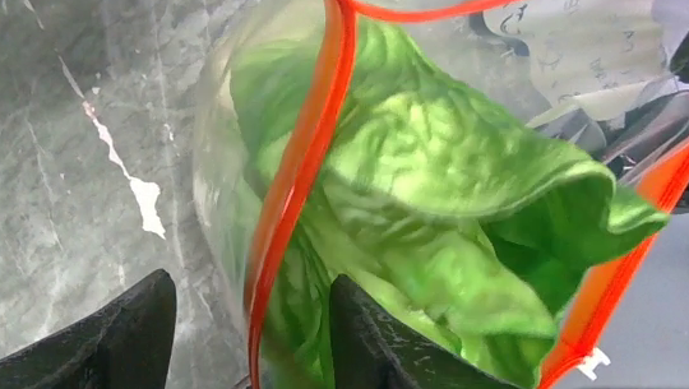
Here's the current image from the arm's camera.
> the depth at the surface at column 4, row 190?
26.1 centimeters
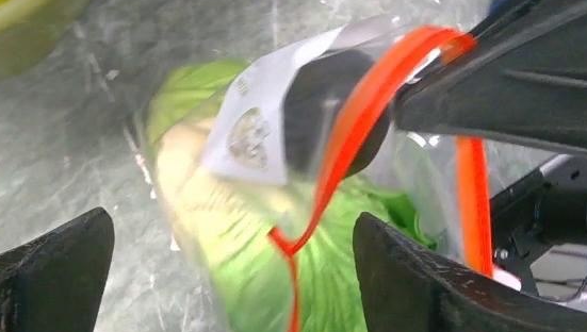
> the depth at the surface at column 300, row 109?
16.0 centimeters
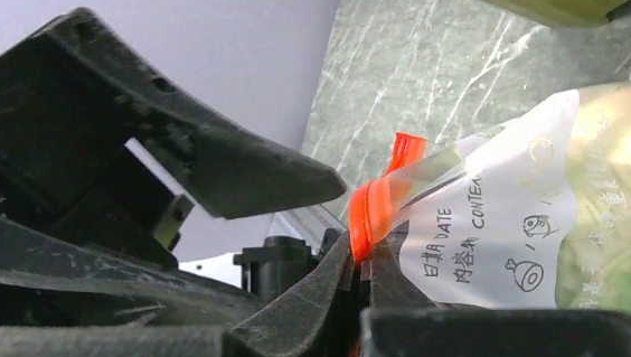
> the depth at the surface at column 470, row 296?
14.9 centimeters
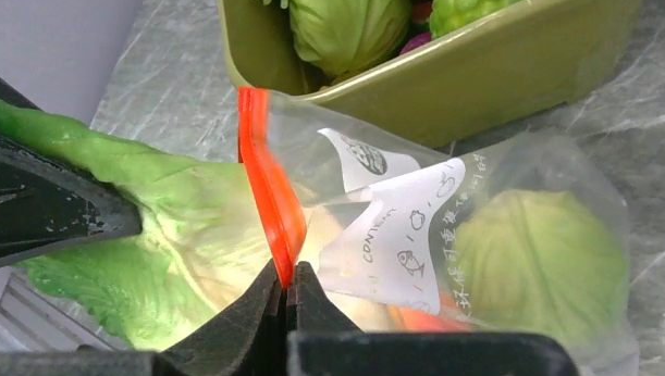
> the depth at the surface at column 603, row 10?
25.5 centimeters
